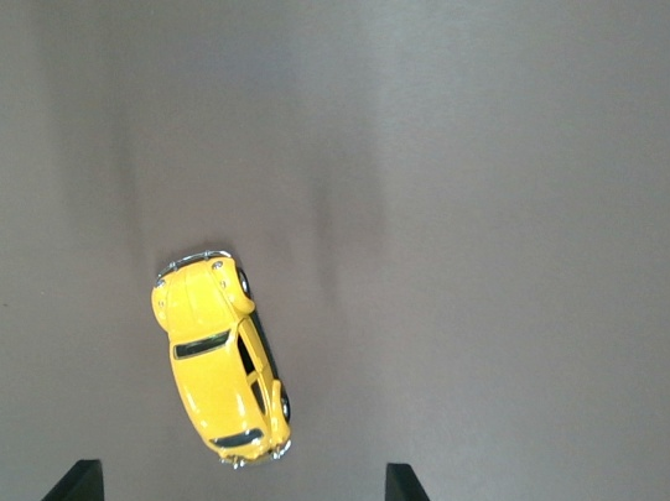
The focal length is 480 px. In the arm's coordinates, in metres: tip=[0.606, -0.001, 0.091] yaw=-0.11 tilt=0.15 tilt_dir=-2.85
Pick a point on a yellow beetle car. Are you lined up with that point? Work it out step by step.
Yellow beetle car: at (234, 398)
Where the gripper would land: (280, 388)
Gap right in the image ≈ -0.018 m
Gap up in the image ≈ 0.003 m
Image right, in the arm's axes = (cos(yaw), sin(yaw)) = (cos(-0.11), sin(-0.11)) = (0.994, -0.110)
Image up, in the arm's axes = (-sin(yaw), cos(yaw)) = (0.110, 0.994)
Move = gap right · image right + gap up · image up = -0.018 · (0.994, -0.110) + 0.003 · (0.110, 0.994) = (-0.018, 0.005) m
Goal = tip + move = (0.606, -0.001) + (-0.018, 0.005) = (0.588, 0.004) m
Length of the move = √((-0.018)² + 0.005²) = 0.019 m
Lined up (within 0.02 m)? 0.019 < 0.02, so yes
